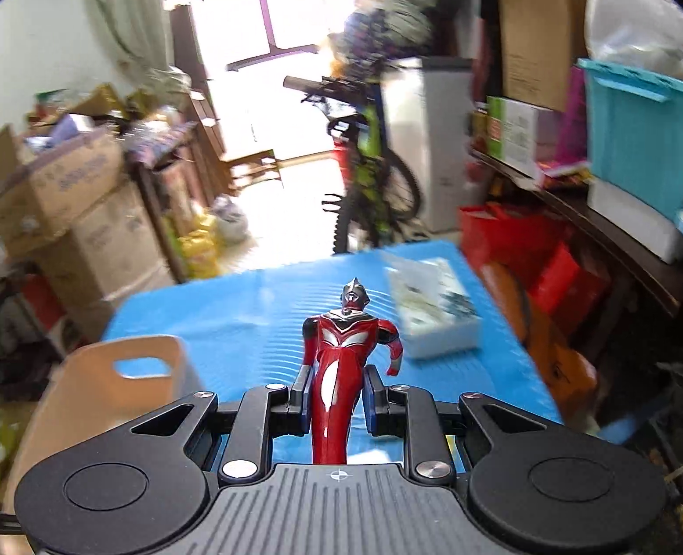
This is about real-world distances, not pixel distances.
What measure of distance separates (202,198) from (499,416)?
79.60 inches

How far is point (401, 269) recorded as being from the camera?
389 millimetres

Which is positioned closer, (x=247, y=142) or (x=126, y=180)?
(x=126, y=180)

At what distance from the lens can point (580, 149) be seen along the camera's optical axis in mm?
654

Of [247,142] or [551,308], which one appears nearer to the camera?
[551,308]

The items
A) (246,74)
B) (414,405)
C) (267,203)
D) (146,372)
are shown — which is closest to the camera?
(414,405)

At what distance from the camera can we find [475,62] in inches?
38.34

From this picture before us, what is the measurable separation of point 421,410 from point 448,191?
147.4 centimetres

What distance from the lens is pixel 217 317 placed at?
51.5 cm

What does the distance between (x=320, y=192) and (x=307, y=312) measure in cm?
193.0

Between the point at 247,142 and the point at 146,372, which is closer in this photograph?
the point at 146,372

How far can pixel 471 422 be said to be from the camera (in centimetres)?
7.6

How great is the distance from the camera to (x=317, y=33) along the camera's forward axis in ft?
7.795

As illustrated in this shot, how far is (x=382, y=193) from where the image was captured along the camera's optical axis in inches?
38.76

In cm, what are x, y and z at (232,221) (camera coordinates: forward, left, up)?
(173.1, 60.0, 31.4)

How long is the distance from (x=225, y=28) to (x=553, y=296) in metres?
3.138

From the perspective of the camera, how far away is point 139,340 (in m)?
0.311

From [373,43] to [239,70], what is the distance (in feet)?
4.890

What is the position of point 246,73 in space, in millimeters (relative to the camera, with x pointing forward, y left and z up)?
(2479, 849, 1859)

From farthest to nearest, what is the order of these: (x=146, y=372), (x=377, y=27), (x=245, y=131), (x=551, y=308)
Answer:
(x=245, y=131)
(x=377, y=27)
(x=551, y=308)
(x=146, y=372)

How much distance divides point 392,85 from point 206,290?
4.959 ft

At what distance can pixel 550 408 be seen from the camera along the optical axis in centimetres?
29.0

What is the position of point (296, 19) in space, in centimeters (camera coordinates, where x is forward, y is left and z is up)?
(227.4, 39.7, 233.8)
